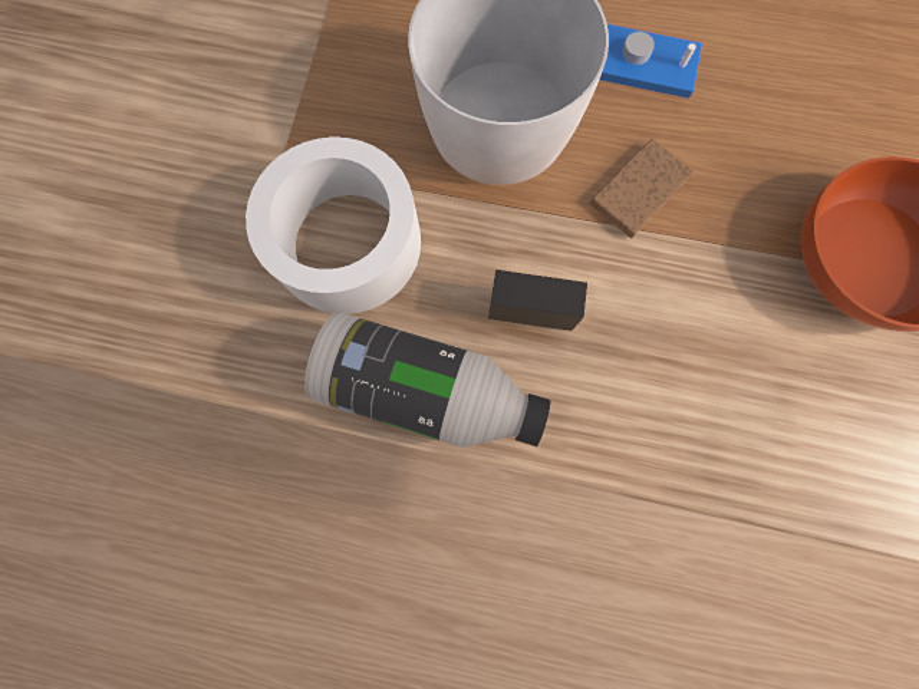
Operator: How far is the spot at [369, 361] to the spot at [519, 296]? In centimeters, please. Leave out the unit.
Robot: 10.1
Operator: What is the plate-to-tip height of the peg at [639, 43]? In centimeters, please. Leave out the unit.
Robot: 0.8
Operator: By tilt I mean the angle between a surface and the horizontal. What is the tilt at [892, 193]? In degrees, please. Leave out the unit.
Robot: 47
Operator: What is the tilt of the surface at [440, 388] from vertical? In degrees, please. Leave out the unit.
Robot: 87
